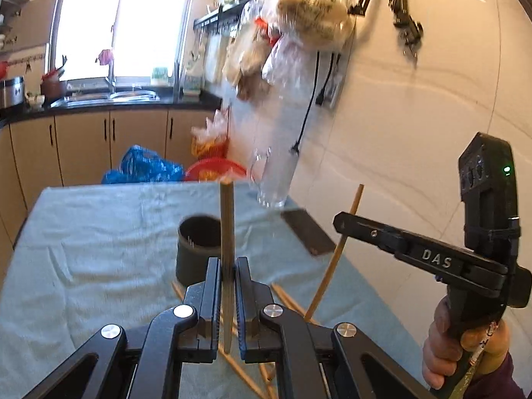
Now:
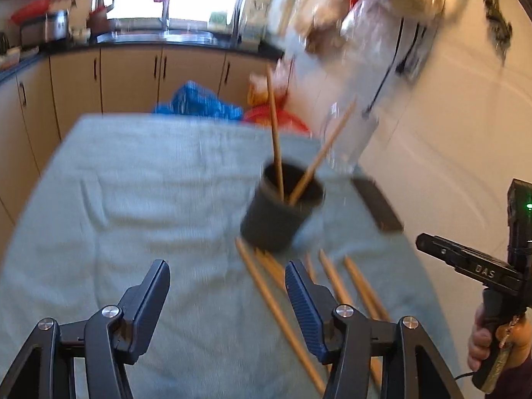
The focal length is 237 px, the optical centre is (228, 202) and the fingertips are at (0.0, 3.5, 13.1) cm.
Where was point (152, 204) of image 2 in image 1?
[105, 262]
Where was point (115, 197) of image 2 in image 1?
[76, 258]
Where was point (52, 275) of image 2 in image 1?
[35, 322]
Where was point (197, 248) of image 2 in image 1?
[142, 292]
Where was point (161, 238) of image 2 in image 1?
[114, 288]
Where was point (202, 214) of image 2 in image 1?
[145, 266]
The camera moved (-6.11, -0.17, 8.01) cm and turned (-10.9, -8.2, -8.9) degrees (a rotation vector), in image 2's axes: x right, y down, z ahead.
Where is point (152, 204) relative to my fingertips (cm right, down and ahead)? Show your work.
Same point in image 1: (105, 262)
Lens distortion: too large to triangulate
Depth ≈ 32.7 cm
Right of the camera ≈ -10.9 cm
Down from the camera ≈ 0.3 cm
Offset = (right, down, depth) − fingertips = (-10.9, 0.3, 32.7) − (0.0, 3.5, 13.1) = (-10.9, -3.2, 19.6) cm
Would the fingertips close on that exact spot? no
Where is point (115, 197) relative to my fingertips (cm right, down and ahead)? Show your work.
Same point in image 1: (76, 258)
Lens distortion: too large to triangulate
Depth ≈ 32.0 cm
Right of the camera ≈ -16.6 cm
Down from the camera ≈ -0.8 cm
Offset = (right, down, depth) − fingertips = (-16.6, -0.8, 32.0) − (0.0, 3.5, 13.1) = (-16.6, -4.3, 18.9) cm
Would the fingertips close on that exact spot? no
